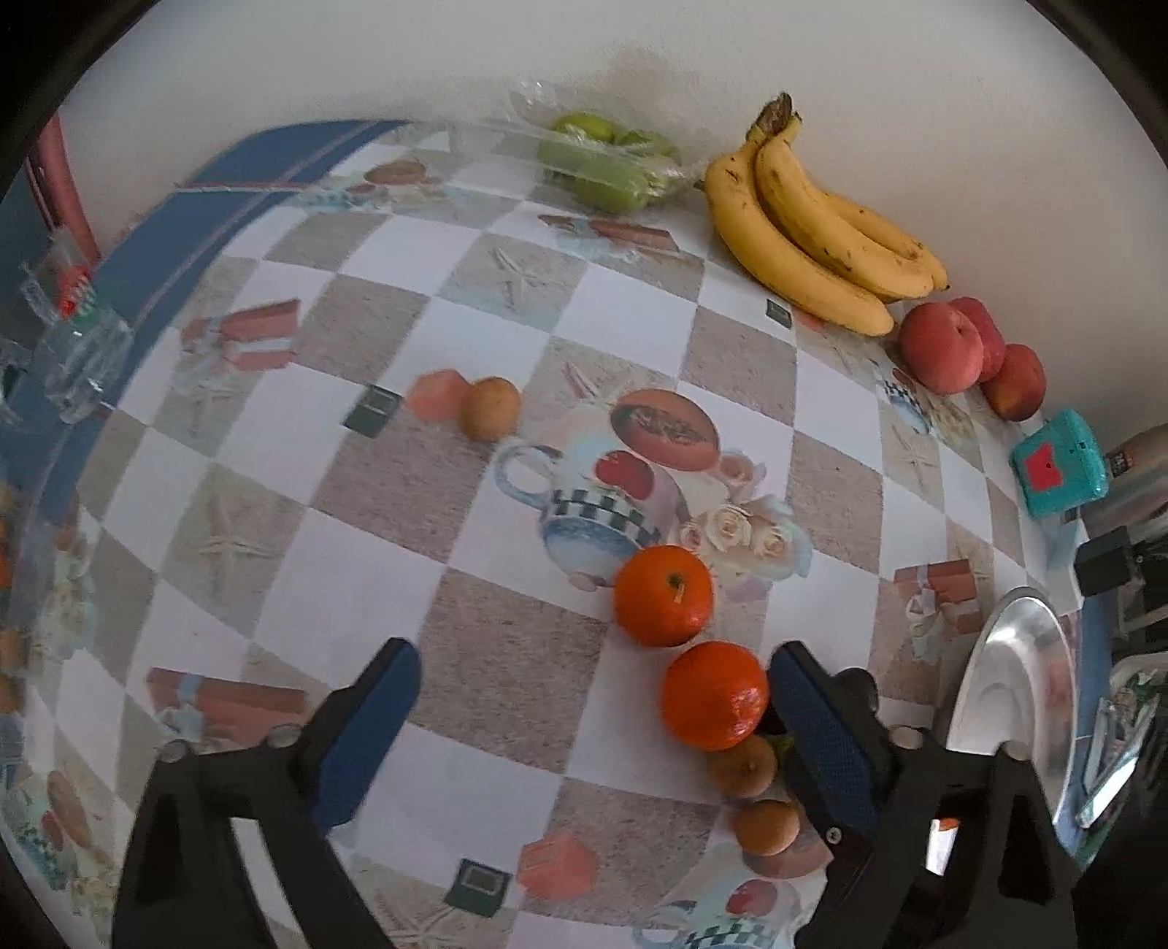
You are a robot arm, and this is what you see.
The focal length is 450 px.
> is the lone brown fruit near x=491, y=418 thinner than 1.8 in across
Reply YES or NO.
YES
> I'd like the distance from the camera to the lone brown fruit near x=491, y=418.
17.1 cm
